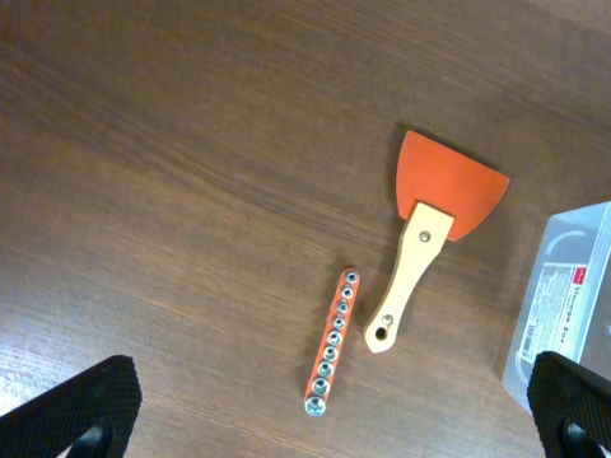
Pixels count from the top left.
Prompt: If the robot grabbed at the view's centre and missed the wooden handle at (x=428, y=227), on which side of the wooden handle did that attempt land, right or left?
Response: left

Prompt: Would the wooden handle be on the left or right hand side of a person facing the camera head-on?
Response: left

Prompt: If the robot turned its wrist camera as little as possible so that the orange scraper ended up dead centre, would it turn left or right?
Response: right

